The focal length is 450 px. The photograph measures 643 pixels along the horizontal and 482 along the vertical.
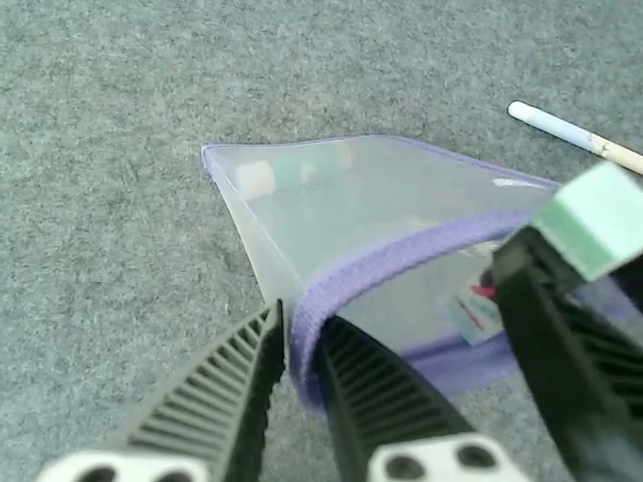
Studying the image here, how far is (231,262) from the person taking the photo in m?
0.286

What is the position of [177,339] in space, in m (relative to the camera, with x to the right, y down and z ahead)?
(-0.085, 0.059, 0.272)

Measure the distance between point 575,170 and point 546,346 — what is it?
0.997 feet

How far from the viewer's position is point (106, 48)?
0.301 m

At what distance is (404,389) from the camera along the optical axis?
94mm

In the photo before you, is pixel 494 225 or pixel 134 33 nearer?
pixel 494 225

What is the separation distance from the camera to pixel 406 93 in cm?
33.2

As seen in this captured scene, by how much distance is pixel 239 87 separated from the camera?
311mm

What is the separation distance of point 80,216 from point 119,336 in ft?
0.253

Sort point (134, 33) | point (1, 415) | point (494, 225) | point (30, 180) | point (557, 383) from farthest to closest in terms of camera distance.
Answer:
point (134, 33), point (30, 180), point (1, 415), point (494, 225), point (557, 383)

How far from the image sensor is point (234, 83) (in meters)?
0.312

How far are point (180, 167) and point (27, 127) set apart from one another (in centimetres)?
9.5

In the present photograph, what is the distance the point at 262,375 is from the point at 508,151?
0.295 meters

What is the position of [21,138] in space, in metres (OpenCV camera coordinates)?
(-0.184, -0.064, 0.281)

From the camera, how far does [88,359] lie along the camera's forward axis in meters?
0.262

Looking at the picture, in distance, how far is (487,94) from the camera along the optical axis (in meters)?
0.343

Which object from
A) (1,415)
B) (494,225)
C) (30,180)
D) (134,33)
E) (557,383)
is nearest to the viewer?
(557,383)

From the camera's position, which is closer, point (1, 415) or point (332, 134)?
point (1, 415)

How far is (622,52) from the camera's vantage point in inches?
14.70

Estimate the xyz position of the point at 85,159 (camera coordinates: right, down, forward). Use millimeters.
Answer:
(-146, -51, 284)

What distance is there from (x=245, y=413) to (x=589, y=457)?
61 mm

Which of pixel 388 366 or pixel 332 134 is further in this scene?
pixel 332 134

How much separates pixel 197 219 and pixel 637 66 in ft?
1.226
